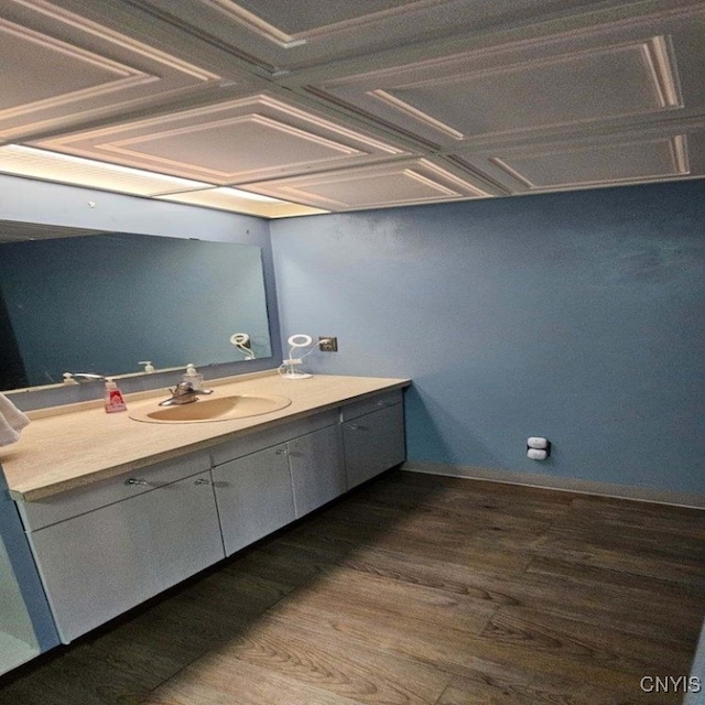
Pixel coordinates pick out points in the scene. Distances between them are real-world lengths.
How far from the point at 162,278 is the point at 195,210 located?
493 mm

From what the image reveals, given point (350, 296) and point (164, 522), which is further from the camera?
point (350, 296)

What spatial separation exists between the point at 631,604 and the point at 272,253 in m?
2.88

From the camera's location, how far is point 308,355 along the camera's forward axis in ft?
11.7

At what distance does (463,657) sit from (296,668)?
587mm

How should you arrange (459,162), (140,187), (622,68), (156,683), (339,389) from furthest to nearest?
(339,389)
(140,187)
(459,162)
(156,683)
(622,68)

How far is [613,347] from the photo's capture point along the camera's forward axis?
2736 millimetres

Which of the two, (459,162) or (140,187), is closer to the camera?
(459,162)

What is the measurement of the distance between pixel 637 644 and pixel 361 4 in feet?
6.93

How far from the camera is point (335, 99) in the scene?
1312mm

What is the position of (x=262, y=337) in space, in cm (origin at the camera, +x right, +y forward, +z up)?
(-63, 338, 10)

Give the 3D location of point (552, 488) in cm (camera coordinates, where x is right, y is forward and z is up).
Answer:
(125, 302, -85)

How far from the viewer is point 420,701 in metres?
1.53

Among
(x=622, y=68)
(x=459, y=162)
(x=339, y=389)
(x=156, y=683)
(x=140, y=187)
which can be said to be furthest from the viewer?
(x=339, y=389)

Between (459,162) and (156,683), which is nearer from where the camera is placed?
(156,683)

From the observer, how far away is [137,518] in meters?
1.76

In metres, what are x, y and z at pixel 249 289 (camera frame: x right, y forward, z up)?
(-0.70, 3.27, 0.43)

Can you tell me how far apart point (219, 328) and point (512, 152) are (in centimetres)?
197

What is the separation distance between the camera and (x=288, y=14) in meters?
0.92

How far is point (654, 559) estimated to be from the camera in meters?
2.24

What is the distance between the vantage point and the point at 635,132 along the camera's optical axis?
1619 mm

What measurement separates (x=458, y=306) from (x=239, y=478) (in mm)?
1728

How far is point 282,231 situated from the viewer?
3445mm
